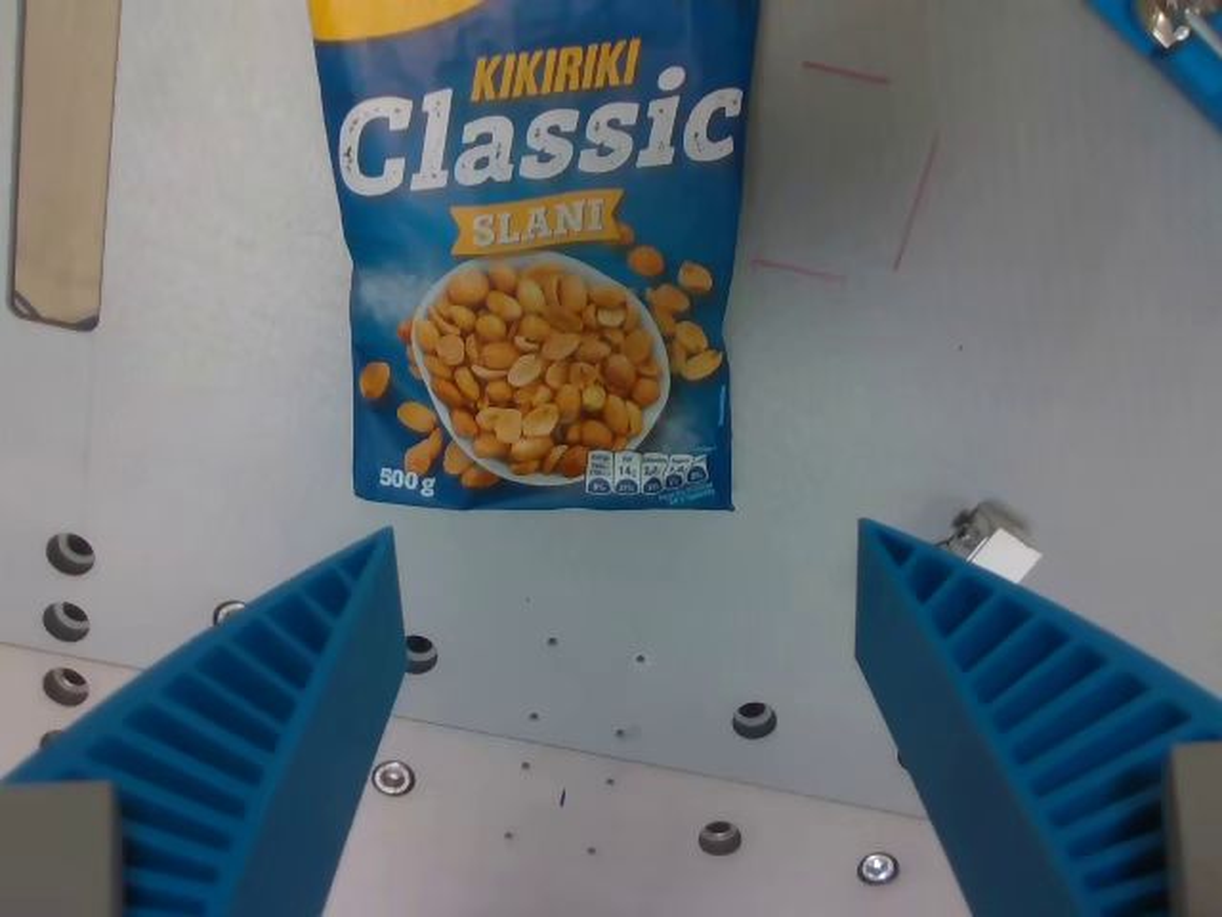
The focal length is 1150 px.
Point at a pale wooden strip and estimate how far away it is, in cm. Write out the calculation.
Location: (58, 153)
Endpoints: (15, 160), (109, 166)
Size in pixels = √((109 − 15)² + (166 − 160)²) = 94 px
Actual size ≈ 2.5 cm
Distance from the camera = focal length × actual size / size in pixels = 1150 × 2.5 / 94 = 30.6 cm
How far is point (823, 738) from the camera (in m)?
0.395
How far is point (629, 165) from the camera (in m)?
0.298
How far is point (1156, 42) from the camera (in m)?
0.300
